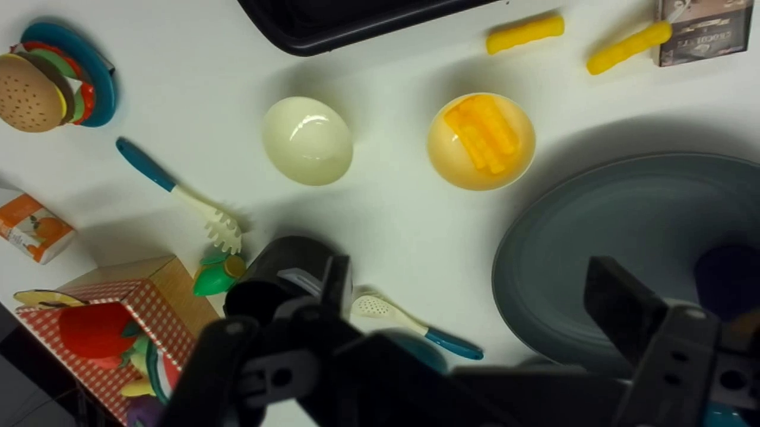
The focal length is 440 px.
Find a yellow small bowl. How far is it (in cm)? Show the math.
Pixel: (442, 163)
Endpoints: (427, 141), (534, 141)
Apparent size = 534 − 427 = 107 px
Real size ≈ 8.1 cm
Depth = focal length × real size ÷ apparent size = 440 × 8.1 ÷ 107 = 33.3 cm
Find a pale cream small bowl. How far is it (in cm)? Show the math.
Pixel: (308, 145)
Endpoints: (262, 141), (352, 141)
Apparent size = 352 − 262 = 90 px
Real size ≈ 8.0 cm
Depth = focal length × real size ÷ apparent size = 440 × 8.0 ÷ 90 = 39.1 cm
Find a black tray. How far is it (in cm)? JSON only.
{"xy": [356, 29], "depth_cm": 30.8}
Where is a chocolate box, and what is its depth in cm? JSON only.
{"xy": [703, 35], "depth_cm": 27.7}
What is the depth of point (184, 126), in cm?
42.4
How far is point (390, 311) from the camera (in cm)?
49.2
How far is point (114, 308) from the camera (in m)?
0.493
